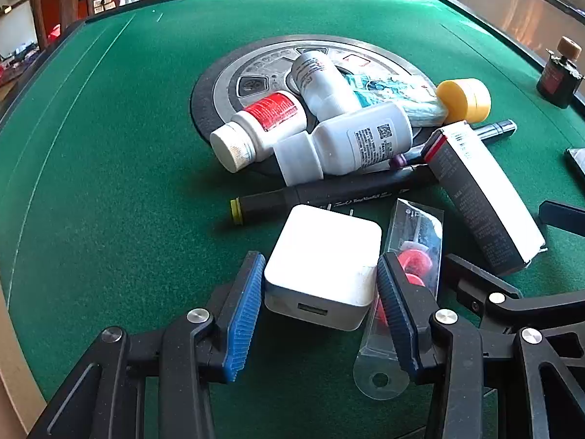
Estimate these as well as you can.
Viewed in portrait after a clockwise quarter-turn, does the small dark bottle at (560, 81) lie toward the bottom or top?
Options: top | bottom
bottom
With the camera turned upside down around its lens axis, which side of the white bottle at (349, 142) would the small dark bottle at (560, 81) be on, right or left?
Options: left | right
left
